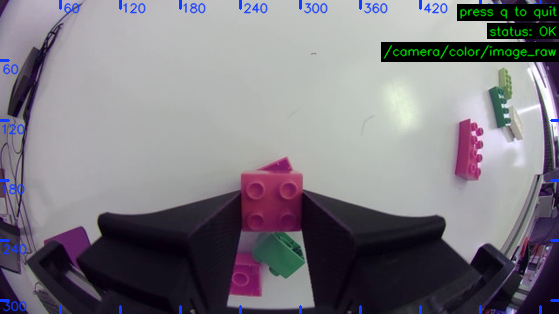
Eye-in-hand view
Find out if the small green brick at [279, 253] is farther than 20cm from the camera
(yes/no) No.
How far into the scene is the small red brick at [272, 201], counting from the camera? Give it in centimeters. 10.5
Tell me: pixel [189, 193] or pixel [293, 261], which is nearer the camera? pixel [293, 261]
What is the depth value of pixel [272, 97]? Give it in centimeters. 16.2
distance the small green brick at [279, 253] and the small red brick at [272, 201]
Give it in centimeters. 4.1
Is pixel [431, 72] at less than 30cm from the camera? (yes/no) Yes.
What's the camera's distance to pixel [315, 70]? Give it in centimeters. 16.4
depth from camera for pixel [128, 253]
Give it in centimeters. 3.4
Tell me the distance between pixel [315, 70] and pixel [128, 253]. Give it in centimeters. 17.6
